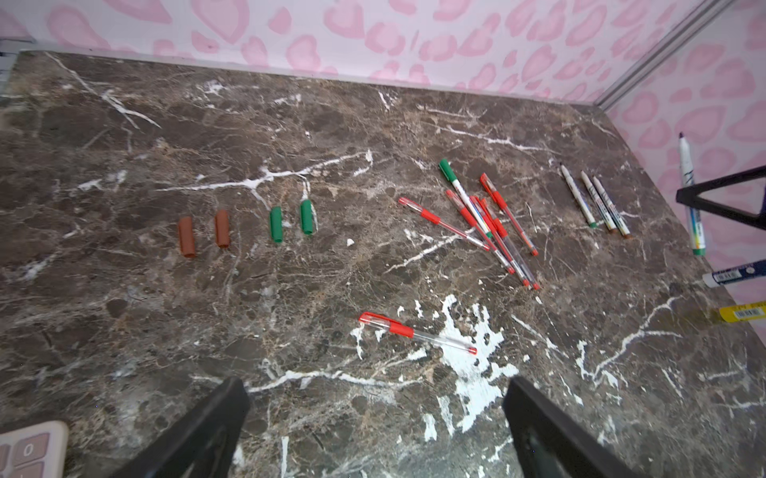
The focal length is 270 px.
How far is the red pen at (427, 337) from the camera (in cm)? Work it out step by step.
Real size ≈ 14.9 cm
Endpoints: (360, 315), (476, 353)
Size in pixels = √((476 − 360)² + (353 − 315)²) = 122 px
Distance from the camera = focal length × real size / size in pixels = 270 × 14.9 / 122 = 33.0 cm
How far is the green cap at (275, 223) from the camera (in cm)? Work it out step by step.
Real size ≈ 4.2 cm
Endpoints: (275, 206), (277, 242)
Size in pixels = √((277 − 275)² + (242 − 206)²) = 36 px
Distance from the camera = focal length × real size / size in pixels = 270 × 4.2 / 36 = 31.5 cm
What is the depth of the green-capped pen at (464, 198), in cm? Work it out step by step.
Real size ≈ 13.7 cm
Endpoints: (441, 160), (488, 236)
Size in pixels = √((488 − 441)² + (236 − 160)²) = 89 px
Distance from the camera = focal length × real size / size in pixels = 270 × 13.7 / 89 = 41.6 cm
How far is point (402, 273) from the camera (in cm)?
34.9
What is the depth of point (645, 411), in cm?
36.4
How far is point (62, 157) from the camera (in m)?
0.29
